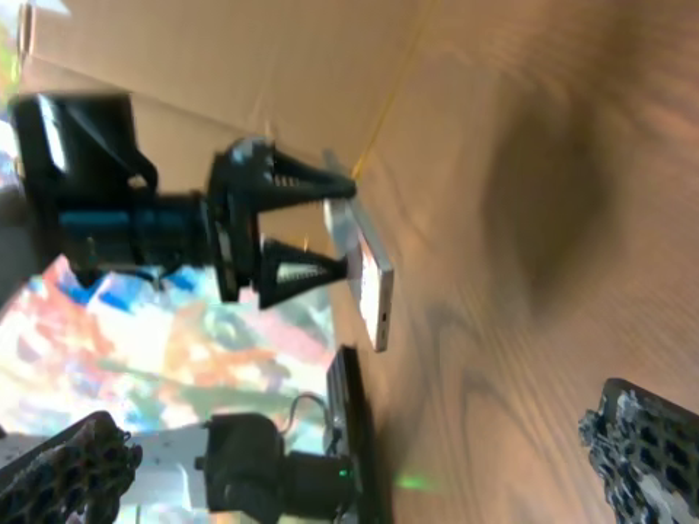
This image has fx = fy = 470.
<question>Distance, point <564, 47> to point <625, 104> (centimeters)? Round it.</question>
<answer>Close to 11 cm.</answer>
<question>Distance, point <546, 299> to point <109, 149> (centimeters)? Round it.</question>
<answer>Close to 30 cm.</answer>
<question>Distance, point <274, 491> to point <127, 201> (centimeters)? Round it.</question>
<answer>Close to 29 cm.</answer>
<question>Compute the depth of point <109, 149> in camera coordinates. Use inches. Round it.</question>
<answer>12 in from the camera.</answer>
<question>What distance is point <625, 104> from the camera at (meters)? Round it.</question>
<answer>0.30 m from the camera.</answer>
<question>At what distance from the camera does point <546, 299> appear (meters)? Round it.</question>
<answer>0.32 m.</answer>
